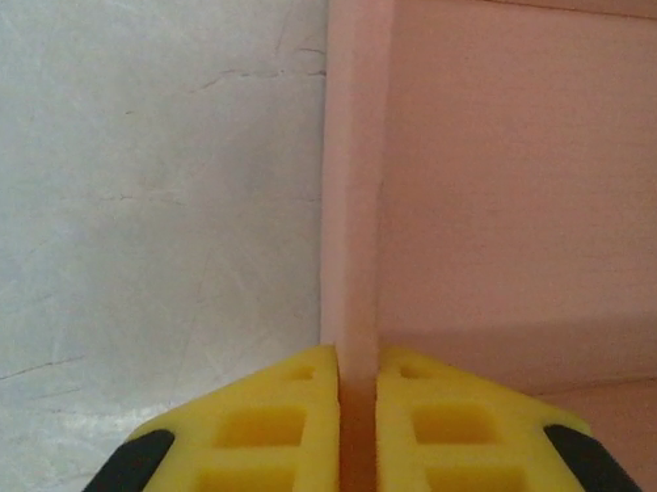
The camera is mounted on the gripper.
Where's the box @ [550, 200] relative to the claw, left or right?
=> right
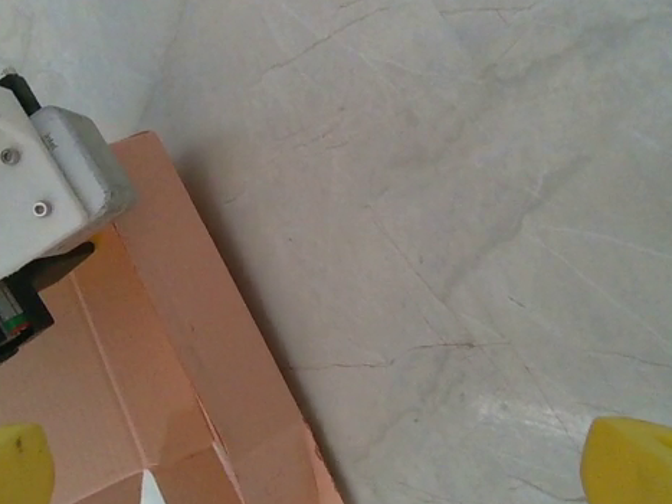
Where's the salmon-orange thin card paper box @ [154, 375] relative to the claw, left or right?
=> left
